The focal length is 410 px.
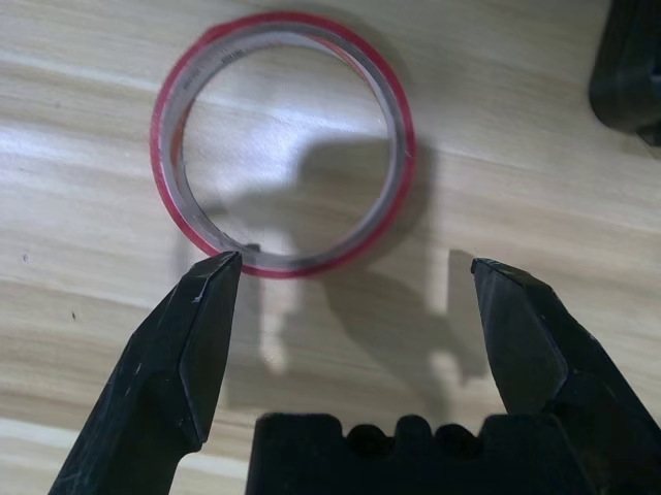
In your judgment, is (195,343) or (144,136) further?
(144,136)

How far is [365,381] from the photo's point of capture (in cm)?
15.5

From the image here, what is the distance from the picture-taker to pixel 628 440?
6.8 cm

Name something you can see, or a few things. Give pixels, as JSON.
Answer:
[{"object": "thin red tape ring", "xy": [166, 139]}]

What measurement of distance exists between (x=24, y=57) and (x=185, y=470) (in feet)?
0.541

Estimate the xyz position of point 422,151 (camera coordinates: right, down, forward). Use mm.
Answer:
(35, -34, 144)

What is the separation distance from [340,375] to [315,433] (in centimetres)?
9.4

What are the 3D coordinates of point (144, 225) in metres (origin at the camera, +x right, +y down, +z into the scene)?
(-0.066, -0.008, 0.149)

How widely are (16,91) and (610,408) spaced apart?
19.6 cm

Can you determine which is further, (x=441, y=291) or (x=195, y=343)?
(x=441, y=291)

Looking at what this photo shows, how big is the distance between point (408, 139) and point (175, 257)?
0.309ft

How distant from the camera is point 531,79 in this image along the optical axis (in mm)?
139

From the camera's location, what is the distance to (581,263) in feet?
0.481

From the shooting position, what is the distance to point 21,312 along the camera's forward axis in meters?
0.155

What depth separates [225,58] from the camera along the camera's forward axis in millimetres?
141

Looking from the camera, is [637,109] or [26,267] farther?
[26,267]

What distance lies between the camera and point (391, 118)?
0.142 m

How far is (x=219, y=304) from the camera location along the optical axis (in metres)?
0.103
